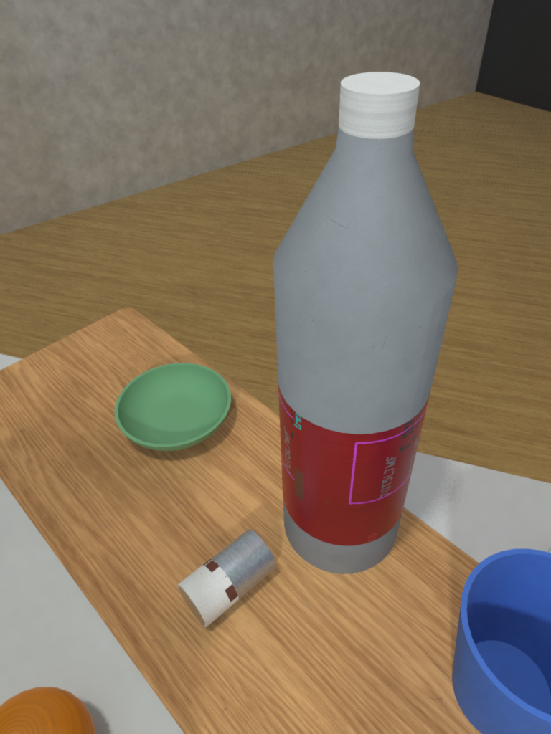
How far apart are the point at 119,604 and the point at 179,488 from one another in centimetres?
10.0

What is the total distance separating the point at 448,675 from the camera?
1.089 feet

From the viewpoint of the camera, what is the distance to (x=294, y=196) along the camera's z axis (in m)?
2.527

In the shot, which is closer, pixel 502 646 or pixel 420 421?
pixel 420 421

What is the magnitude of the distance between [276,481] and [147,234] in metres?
2.051

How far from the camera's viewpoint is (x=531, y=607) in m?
0.315

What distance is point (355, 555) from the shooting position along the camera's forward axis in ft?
1.196

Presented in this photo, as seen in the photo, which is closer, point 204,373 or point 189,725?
point 189,725

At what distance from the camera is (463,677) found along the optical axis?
0.944 feet

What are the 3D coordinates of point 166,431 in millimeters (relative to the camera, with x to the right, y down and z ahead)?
(-99, 59, 482)

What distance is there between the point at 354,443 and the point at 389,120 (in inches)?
6.19

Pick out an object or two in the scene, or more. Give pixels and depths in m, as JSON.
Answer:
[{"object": "battery", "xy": [227, 577], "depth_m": 0.351}]

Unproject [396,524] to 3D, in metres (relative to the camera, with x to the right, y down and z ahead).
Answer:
(0.084, 0.109, 0.369)

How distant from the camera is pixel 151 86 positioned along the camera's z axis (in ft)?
7.783

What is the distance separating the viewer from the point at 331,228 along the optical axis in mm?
222

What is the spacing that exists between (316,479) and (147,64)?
2.498 meters

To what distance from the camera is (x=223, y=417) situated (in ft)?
1.518

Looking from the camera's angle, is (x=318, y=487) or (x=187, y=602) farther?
(x=187, y=602)
